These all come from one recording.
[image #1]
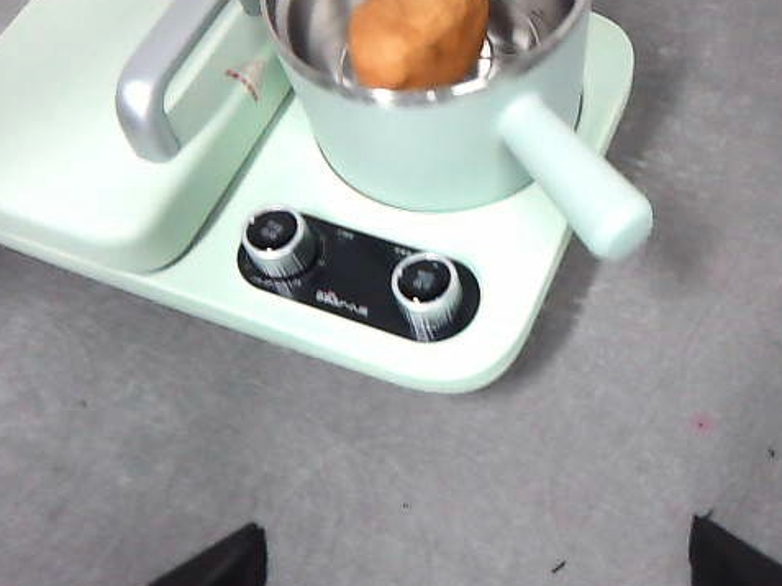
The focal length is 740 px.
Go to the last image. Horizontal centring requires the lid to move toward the right.
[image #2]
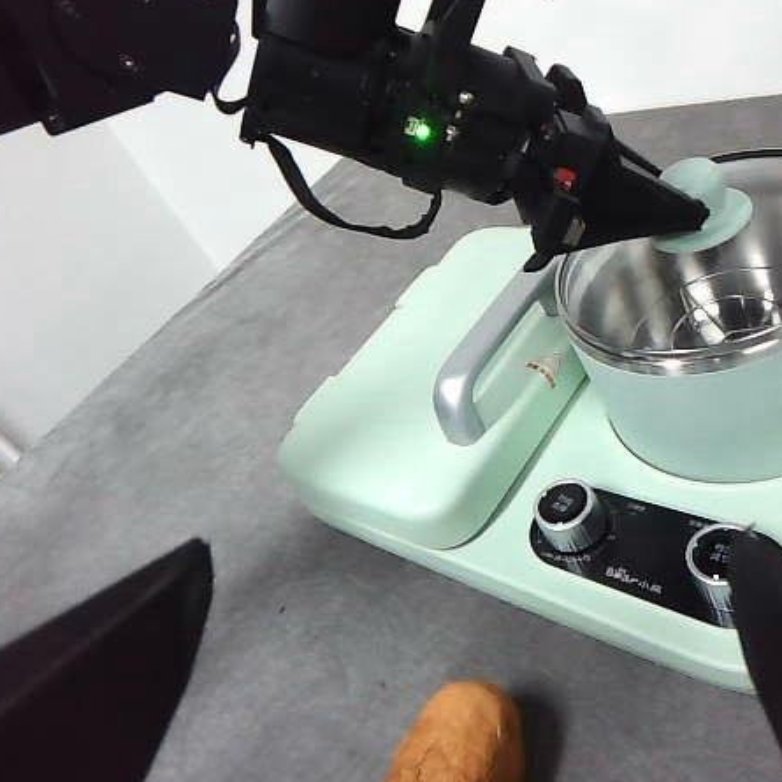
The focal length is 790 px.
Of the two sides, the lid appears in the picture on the right.
